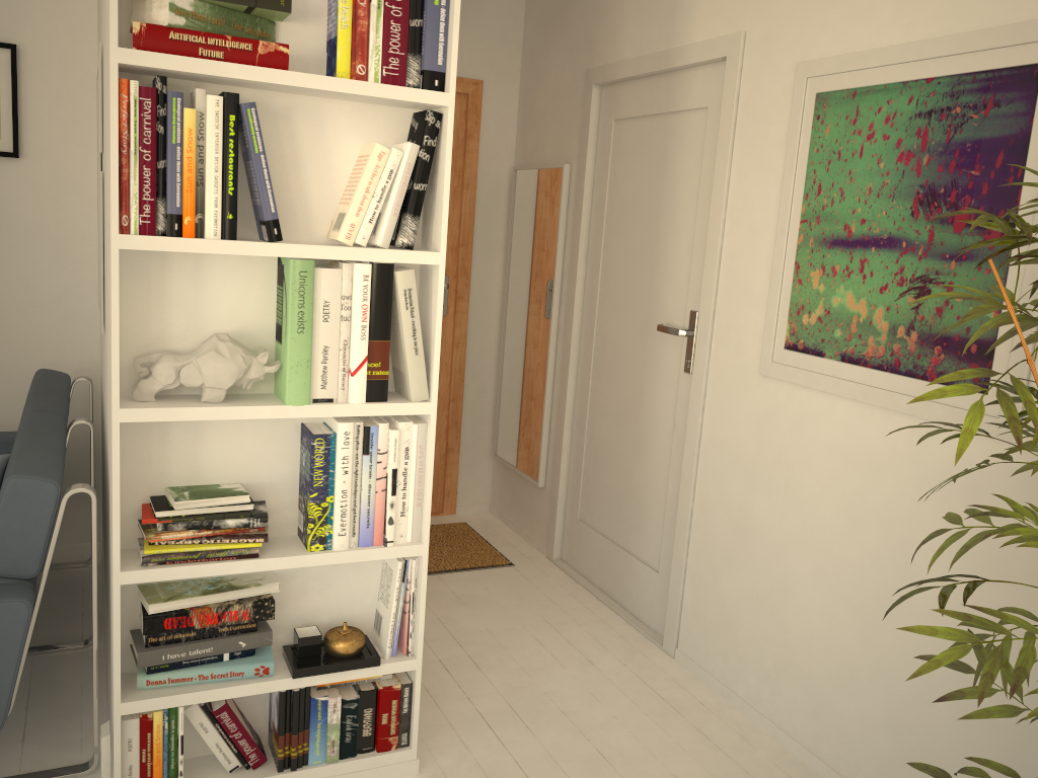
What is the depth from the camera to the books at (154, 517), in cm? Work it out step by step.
Edge pixels: (141, 509), (252, 509)
Real size across the view ≈ 25.6 cm
Apparent size = 252 − 141 = 111 px
Focal length ≈ 900 px
Depth = focal length × real size / apparent size = 900 × 25.6 / 111 = 207.6 cm
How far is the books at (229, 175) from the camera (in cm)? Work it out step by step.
Edge pixels: (230, 92), (230, 239)
Real size across the view ≈ 31.8 cm
Apparent size = 239 − 92 = 147 px
Depth = focal length × real size / apparent size = 900 × 31.8 / 147 = 194.7 cm
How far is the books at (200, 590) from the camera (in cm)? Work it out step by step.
Edge pixels: (139, 599), (277, 586)
Real size across the view ≈ 32.9 cm
Apparent size = √((277 − 139)² + (599 − 586)²) = 139 px
Depth = focal length × real size / apparent size = 900 × 32.9 / 139 = 213.0 cm
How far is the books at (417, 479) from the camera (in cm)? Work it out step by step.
Edge pixels: (418, 416), (416, 542)
Real size across the view ≈ 32.1 cm
Apparent size = √((418 − 416)² + (542 − 416)²) = 126 px
Depth = focal length × real size / apparent size = 900 × 32.1 / 126 = 229.3 cm
